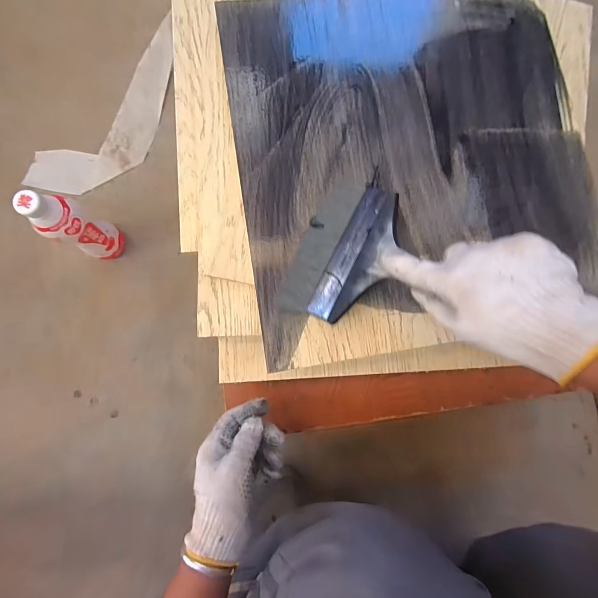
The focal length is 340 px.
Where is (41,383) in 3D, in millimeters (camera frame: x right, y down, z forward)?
(-430, 140, 572)

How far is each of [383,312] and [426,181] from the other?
0.569 feet

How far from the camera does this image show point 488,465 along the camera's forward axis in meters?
0.609

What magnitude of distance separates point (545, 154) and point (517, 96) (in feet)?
0.282

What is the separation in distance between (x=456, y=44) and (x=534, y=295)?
38.7 cm

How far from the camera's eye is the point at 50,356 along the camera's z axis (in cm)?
57.9

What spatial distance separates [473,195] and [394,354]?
0.742 ft

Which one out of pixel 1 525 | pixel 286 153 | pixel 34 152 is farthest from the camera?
pixel 34 152

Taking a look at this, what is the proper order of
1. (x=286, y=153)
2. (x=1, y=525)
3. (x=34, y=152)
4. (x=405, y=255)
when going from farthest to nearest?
1. (x=34, y=152)
2. (x=1, y=525)
3. (x=286, y=153)
4. (x=405, y=255)

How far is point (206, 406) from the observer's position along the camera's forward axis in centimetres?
58.7

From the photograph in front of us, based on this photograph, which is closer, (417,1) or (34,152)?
(417,1)

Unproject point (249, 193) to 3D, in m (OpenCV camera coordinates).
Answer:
(-0.058, -0.126, 0.396)

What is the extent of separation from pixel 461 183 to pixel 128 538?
708 millimetres

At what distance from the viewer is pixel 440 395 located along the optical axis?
1.682 feet

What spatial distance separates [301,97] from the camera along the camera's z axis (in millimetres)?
412

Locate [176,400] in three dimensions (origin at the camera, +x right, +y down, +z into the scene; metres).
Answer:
(-0.211, 0.174, 0.588)

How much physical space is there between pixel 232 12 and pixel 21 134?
486 millimetres

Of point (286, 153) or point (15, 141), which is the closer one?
point (286, 153)

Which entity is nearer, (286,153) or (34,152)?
(286,153)

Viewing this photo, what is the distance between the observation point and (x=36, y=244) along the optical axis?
607 millimetres

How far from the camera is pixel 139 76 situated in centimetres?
64.1

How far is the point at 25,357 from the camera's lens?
58.0 cm

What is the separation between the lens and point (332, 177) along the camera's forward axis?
0.405 meters
